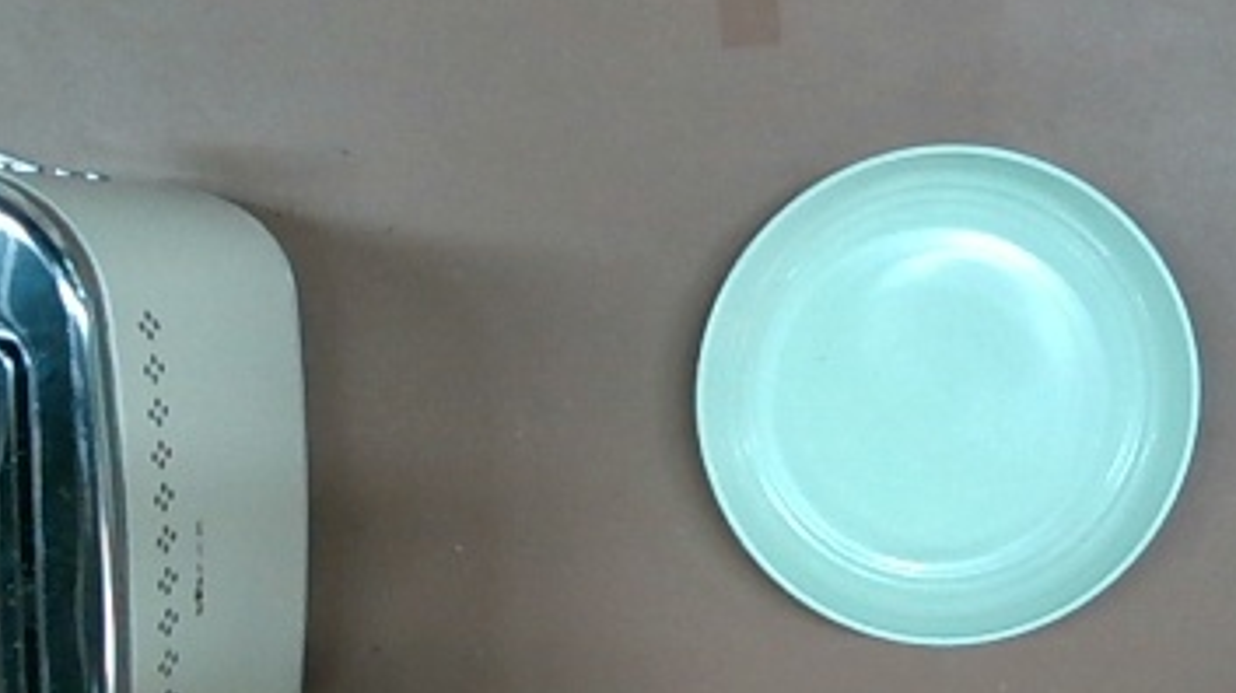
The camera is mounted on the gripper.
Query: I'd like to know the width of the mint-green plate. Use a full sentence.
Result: The mint-green plate has a width of 19.8 cm.
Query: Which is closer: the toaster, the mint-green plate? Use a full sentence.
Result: Between the toaster and the mint-green plate, the one that comes first in depth is the toaster.
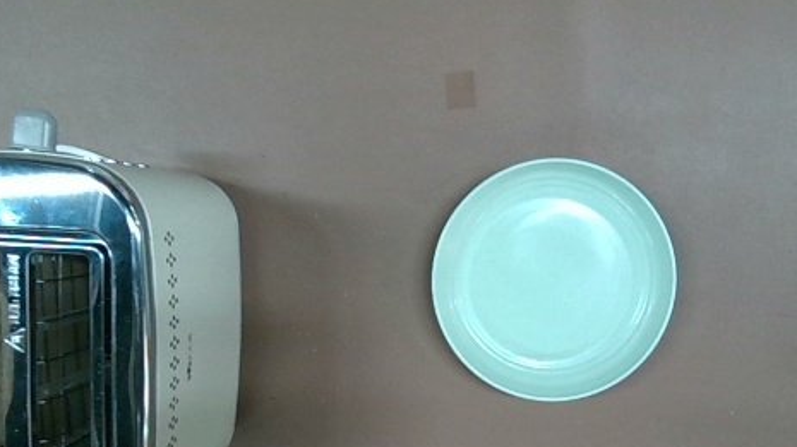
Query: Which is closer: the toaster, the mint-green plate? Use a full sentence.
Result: Between the toaster and the mint-green plate, the one that comes first in depth is the toaster.
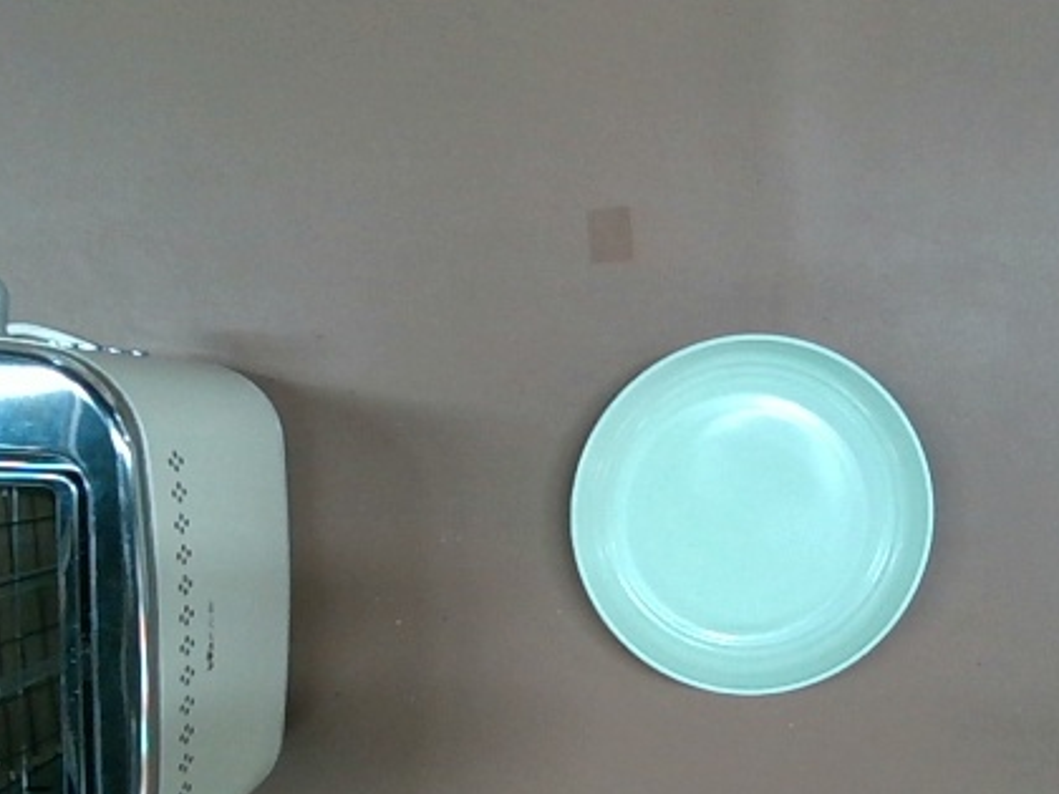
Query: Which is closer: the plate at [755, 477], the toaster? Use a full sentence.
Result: Between the plate at [755, 477] and the toaster, the one that comes first in depth is the toaster.
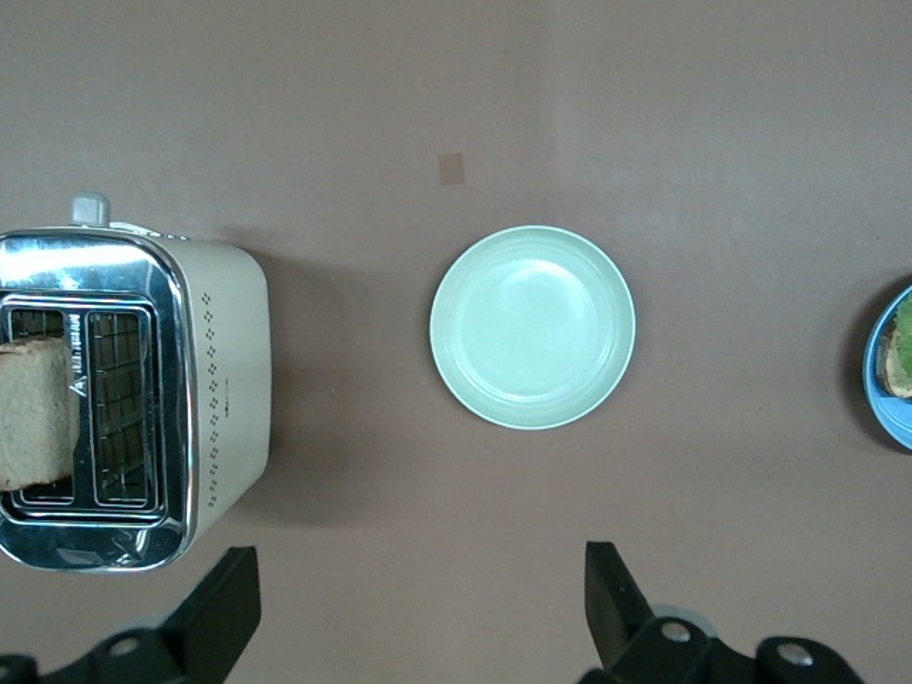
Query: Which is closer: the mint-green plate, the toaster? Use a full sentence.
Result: Between the mint-green plate and the toaster, the one that comes first in depth is the toaster.
